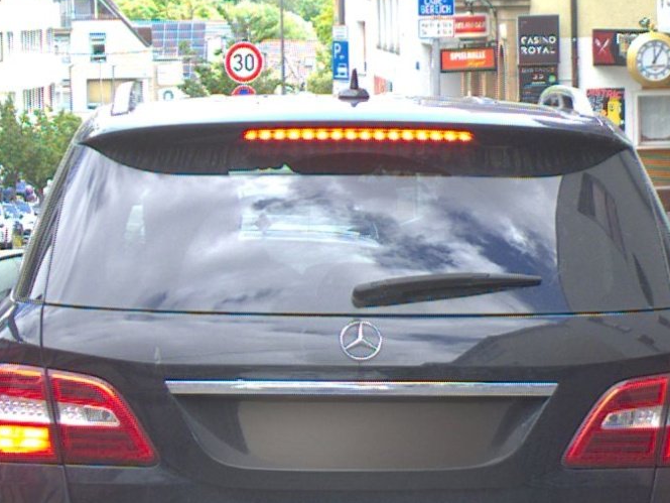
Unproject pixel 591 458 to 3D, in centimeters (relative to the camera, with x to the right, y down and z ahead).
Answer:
(54, 43, 728)

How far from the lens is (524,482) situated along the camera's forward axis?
7.40 m

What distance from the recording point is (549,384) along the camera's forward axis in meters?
7.38

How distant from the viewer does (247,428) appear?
7380 millimetres

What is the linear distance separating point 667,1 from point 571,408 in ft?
164

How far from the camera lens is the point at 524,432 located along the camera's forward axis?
7.40 metres

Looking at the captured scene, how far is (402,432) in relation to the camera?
7422 millimetres

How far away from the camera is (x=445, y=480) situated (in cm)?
746

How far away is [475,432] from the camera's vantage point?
7439 millimetres

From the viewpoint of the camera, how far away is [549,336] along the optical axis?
24.3ft

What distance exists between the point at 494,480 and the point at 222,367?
2.09 ft

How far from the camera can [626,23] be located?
187ft

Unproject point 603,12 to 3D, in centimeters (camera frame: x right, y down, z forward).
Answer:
(442, -391, 5700)

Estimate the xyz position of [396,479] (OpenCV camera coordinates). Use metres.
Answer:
(0.13, 0.49, 7.47)
